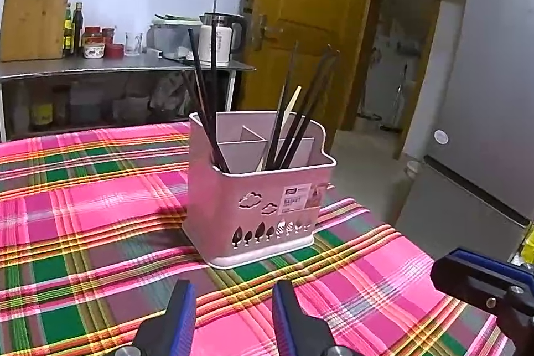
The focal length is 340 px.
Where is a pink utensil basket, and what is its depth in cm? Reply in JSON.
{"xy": [248, 215], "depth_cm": 34.4}
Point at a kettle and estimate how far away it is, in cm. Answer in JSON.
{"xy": [229, 25], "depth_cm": 135.8}
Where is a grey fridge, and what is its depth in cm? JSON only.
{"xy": [500, 138], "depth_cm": 85.5}
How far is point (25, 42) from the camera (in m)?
1.22
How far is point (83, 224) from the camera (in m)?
0.38
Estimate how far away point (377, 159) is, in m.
2.91
